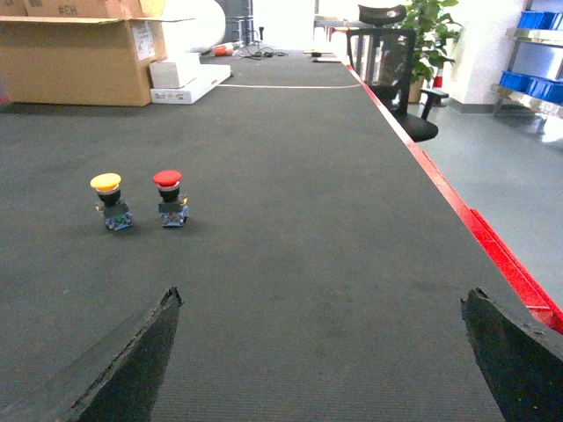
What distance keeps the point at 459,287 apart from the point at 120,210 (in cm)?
46.2

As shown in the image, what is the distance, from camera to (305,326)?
367mm

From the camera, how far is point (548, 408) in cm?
7.4

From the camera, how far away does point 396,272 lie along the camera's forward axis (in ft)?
1.460

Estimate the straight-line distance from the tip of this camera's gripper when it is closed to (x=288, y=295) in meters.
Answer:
0.311

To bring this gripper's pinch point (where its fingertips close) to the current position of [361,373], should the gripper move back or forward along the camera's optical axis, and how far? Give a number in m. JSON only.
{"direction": "forward", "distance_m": 0.221}

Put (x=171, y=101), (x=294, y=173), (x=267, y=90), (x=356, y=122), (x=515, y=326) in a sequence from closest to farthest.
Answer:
1. (x=515, y=326)
2. (x=294, y=173)
3. (x=356, y=122)
4. (x=171, y=101)
5. (x=267, y=90)

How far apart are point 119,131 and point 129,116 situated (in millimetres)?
144

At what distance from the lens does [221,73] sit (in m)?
1.478

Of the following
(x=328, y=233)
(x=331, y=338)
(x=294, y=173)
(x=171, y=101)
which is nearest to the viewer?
(x=331, y=338)

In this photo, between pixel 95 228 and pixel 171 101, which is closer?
pixel 95 228

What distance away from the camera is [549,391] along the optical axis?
7.3cm

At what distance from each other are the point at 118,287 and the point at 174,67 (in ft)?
3.024

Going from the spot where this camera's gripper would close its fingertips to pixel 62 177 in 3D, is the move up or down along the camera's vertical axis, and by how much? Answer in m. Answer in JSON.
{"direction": "up", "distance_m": 0.104}

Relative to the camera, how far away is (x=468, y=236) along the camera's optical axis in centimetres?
51.6

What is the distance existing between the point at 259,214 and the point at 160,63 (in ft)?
2.697

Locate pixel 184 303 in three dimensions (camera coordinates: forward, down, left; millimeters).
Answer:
(393, 95, 113)

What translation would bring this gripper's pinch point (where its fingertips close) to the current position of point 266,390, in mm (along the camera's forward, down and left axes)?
(206, 128, 25)

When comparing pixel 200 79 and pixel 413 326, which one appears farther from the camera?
pixel 200 79

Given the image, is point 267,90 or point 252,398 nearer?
point 252,398

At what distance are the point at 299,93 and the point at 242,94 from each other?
0.704 feet

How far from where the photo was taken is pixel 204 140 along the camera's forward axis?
0.874m

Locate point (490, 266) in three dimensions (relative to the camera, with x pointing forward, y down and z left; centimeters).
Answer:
(45.4, 6.3, -26.5)

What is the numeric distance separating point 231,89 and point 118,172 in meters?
0.807

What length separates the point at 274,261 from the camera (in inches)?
18.09

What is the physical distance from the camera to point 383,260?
465 mm

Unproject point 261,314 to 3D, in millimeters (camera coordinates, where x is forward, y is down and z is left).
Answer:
(381, 103, 26)
